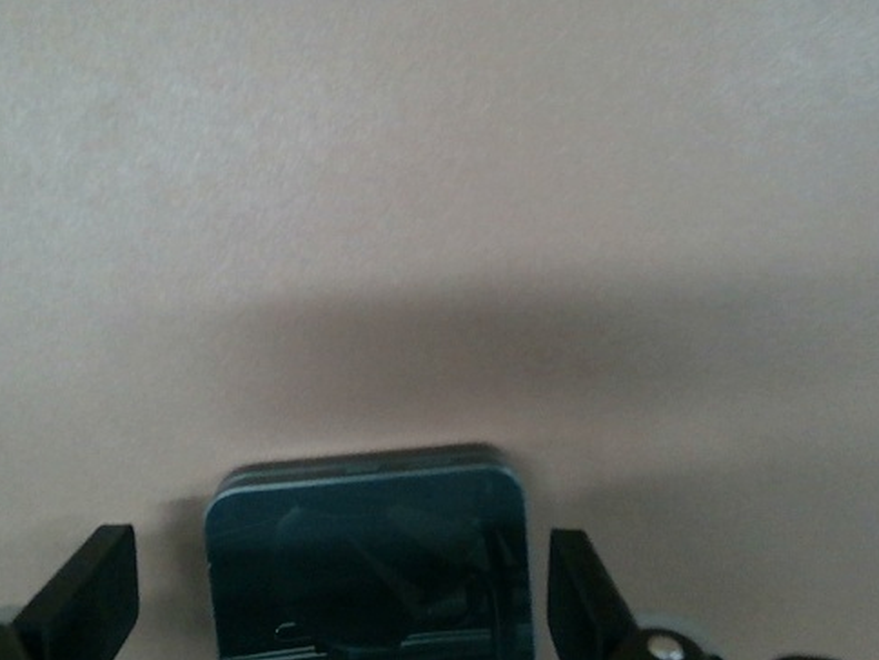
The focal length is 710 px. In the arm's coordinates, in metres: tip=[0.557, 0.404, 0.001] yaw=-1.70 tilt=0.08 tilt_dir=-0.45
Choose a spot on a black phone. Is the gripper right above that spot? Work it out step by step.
Black phone: at (369, 580)
Going straight down, the gripper lands at: (348, 546)
Offset right in the image ≈ 0.005 m
Offset up in the image ≈ -0.003 m
Image right, in the arm's axes = (cos(yaw), sin(yaw)) = (cos(-1.70), sin(-1.70)) = (-0.129, -0.992)
Image up, in the arm's axes = (-sin(yaw), cos(yaw)) = (0.992, -0.129)
Move = offset right · image right + offset up · image up = 0.005 · (-0.129, -0.992) + (-0.003) · (0.992, -0.129) = (-0.004, -0.005) m
Target = tip + move = (0.557, 0.404) + (-0.004, -0.005) = (0.553, 0.399) m
Length of the move = √((-0.004)² + (-0.005)²) = 0.006 m
Lined up (within 0.02 m)? 0.006 < 0.02, so yes
